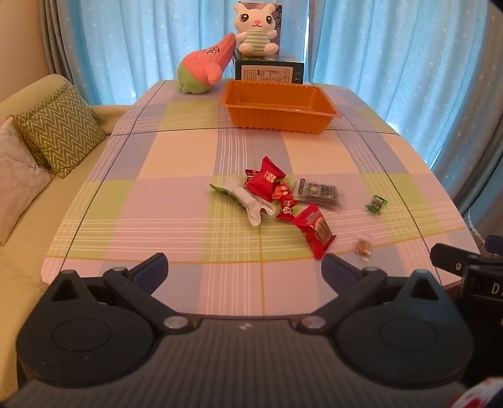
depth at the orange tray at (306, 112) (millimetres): 463
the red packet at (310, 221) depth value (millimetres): 297
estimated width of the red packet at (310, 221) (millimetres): 35
